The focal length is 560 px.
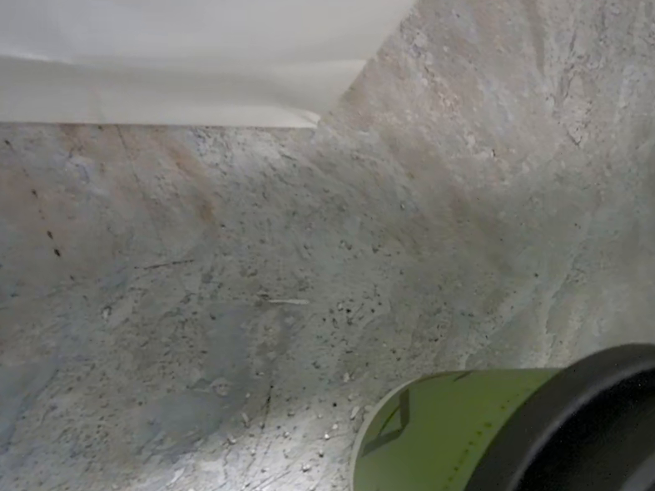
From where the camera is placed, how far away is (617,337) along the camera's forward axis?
0.704 ft

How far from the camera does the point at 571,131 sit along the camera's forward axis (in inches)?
8.55

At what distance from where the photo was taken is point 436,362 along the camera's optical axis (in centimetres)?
19.5

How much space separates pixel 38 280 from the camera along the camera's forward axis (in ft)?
0.569

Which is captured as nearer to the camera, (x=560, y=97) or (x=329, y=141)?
(x=329, y=141)

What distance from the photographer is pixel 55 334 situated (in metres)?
0.173

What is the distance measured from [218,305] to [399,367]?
5.9 cm

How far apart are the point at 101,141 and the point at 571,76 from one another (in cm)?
16.1

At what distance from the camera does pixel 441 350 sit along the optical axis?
0.196 m

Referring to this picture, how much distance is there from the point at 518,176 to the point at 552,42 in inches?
2.03

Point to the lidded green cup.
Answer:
(434, 477)

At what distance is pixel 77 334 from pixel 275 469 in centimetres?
6.3

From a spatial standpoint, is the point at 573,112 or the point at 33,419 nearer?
the point at 33,419

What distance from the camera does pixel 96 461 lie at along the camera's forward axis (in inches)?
6.73

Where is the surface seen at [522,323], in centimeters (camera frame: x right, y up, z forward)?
(7.4, -2.7, 20.5)

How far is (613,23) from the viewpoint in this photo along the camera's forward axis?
0.227 meters

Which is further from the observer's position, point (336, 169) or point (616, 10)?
point (616, 10)

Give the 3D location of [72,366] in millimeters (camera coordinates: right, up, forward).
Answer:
(-63, -32, 173)
